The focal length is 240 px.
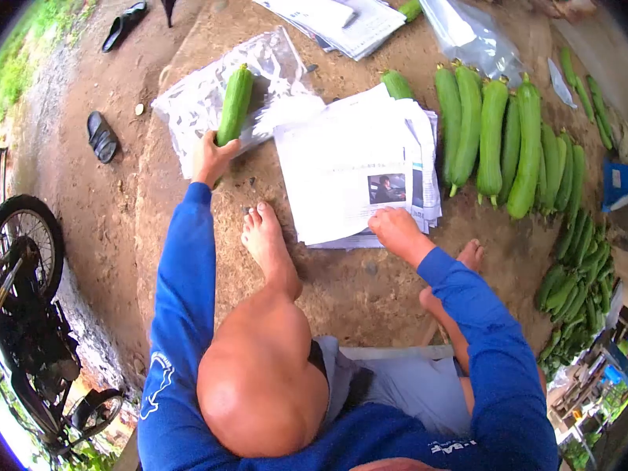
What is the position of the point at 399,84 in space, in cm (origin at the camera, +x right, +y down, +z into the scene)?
(17.9, -32.3, 41.7)

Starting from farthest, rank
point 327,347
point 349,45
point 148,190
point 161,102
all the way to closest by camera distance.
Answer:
point 148,190
point 161,102
point 349,45
point 327,347

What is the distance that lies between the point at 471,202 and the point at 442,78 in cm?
34.0

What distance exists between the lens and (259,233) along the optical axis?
0.56m

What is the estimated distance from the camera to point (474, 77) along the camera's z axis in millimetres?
370

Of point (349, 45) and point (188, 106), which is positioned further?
point (188, 106)

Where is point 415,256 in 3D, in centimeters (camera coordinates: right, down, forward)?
(18.6, 3.8, 41.5)

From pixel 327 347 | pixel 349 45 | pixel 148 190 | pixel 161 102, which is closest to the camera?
pixel 327 347

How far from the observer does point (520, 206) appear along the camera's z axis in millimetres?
400

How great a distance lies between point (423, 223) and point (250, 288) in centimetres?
49.1

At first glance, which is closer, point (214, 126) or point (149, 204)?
point (214, 126)

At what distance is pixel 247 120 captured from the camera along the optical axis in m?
0.50

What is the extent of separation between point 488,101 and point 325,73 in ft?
1.23

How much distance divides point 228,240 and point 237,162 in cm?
20.2

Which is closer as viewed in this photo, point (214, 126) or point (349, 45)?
point (349, 45)

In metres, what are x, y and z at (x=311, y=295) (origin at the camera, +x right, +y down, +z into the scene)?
(-0.007, 0.166, 0.658)

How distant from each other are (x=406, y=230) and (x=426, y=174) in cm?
14.3

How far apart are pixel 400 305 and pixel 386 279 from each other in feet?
0.36

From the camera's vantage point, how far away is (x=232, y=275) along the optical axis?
25.20 inches

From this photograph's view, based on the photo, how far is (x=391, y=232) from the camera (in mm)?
446

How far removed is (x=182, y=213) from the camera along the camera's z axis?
1.199 ft

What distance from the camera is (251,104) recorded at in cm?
49.3

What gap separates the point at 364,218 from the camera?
564mm
